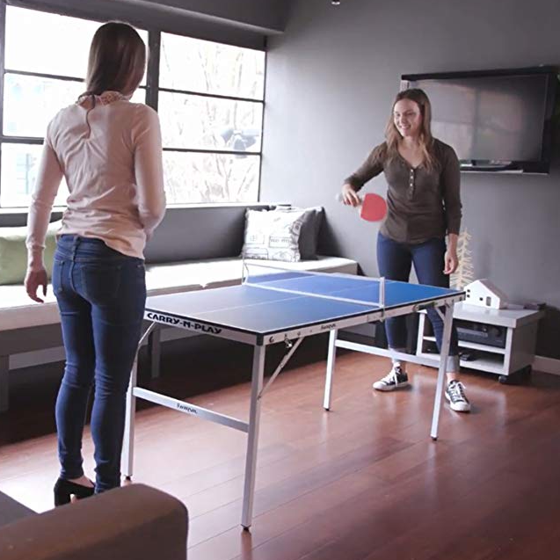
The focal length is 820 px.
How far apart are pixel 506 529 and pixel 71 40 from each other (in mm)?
3548

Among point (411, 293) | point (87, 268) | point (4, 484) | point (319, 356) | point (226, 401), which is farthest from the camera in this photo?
point (319, 356)

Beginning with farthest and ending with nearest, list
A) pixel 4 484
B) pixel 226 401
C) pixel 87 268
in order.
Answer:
pixel 226 401 → pixel 4 484 → pixel 87 268

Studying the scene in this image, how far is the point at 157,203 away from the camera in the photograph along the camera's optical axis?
89.2 inches

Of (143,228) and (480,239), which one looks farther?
(480,239)

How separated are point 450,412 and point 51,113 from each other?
277 cm

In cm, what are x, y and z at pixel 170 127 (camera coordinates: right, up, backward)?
(-73, 101, -537)

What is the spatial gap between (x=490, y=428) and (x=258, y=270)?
2.02 meters

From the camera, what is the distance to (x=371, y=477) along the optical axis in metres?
3.08

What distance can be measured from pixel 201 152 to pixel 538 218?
2268 millimetres

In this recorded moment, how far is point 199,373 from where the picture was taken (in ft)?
14.6

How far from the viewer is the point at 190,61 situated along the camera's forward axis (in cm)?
545

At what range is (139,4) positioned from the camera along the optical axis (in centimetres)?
490

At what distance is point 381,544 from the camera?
253 centimetres

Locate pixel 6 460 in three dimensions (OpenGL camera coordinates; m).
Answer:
(-1.02, -0.67, -3.05)

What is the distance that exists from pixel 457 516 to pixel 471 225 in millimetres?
2615

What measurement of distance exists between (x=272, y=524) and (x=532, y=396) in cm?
215

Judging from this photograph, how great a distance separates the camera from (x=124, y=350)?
234cm

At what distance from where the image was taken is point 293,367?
4.67 meters

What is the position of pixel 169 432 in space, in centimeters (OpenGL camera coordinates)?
(-47, -64, -343)

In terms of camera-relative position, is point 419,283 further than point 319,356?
No

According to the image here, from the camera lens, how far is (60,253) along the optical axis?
2338 mm

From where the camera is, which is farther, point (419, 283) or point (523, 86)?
point (523, 86)
